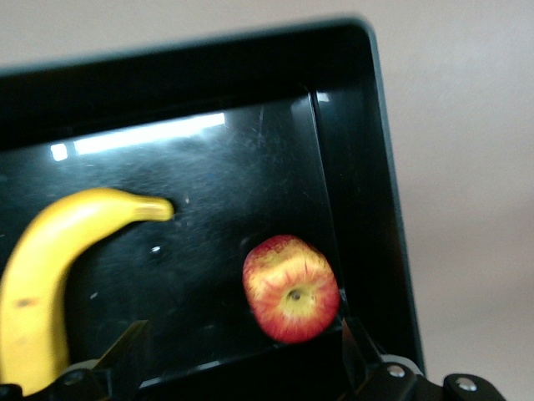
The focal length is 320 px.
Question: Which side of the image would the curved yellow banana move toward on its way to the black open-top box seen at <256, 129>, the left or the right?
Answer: right

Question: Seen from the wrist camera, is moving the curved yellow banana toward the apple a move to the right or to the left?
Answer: right

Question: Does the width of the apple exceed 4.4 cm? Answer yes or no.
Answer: yes

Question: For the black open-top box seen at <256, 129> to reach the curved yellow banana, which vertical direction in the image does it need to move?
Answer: down

